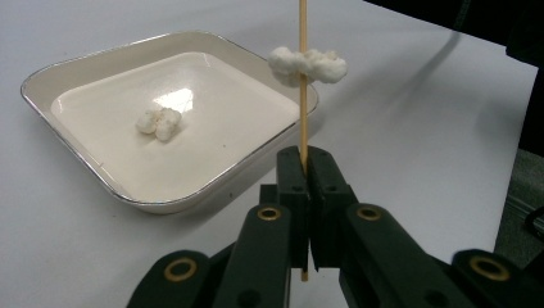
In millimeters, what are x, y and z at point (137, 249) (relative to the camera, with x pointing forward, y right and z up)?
(126, -61, -43)

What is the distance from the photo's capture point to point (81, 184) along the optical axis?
14.6 centimetres

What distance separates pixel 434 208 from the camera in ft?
0.533

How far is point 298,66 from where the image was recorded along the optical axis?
87 mm

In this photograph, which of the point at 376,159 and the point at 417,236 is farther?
the point at 376,159

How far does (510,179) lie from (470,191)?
0.127 ft

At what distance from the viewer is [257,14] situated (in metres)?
0.353

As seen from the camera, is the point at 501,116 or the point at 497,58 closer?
the point at 501,116

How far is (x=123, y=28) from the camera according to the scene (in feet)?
0.916

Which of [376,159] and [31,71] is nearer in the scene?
[376,159]

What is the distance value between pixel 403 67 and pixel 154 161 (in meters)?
0.264

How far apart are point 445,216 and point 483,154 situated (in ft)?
0.258

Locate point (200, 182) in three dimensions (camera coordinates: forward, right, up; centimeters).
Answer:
(15.4, -3.9, -1.6)

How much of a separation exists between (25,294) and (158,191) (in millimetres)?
63

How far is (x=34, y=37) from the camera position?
0.245 metres

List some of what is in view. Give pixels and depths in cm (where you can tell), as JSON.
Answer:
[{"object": "thin wooden skewer", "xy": [303, 121]}, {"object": "tray", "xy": [127, 166], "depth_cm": 15.6}]

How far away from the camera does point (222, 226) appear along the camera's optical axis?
139mm

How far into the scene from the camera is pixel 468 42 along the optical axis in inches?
14.53
